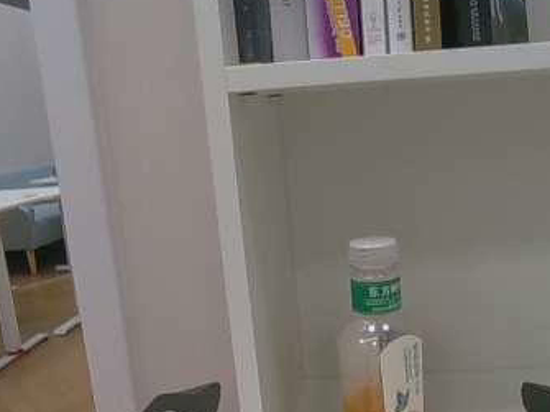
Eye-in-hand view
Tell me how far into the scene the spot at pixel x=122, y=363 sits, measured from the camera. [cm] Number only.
79.1
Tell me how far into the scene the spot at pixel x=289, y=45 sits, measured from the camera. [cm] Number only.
54.0
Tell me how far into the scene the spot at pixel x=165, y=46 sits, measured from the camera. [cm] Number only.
72.7
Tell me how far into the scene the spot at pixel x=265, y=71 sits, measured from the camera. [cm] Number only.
47.3
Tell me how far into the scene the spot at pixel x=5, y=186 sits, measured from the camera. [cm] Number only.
475.5
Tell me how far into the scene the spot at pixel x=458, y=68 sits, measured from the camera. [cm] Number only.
45.4
